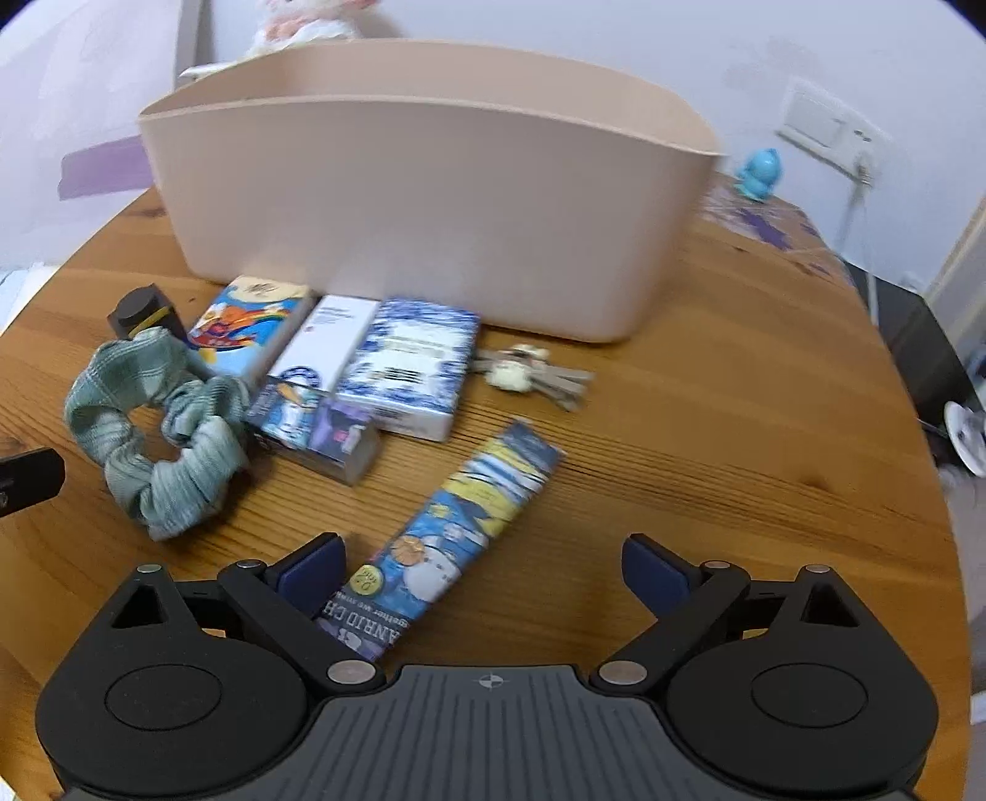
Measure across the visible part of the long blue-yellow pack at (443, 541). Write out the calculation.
Physical size ≈ 2.4 cm
Edges: (416, 514), (468, 566)
Apparent size = √((468 − 416)² + (566 − 514)²) = 74 px
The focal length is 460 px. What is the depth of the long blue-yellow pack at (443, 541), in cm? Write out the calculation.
Depth = focal length × physical size / apparent size = 460 × 2.4 / 74 = 14.9 cm
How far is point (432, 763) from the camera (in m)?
0.041
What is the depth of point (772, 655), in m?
0.055
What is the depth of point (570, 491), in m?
0.188
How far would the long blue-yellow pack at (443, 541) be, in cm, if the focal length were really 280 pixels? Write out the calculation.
Depth = focal length × physical size / apparent size = 280 × 2.4 / 74 = 9.1 cm
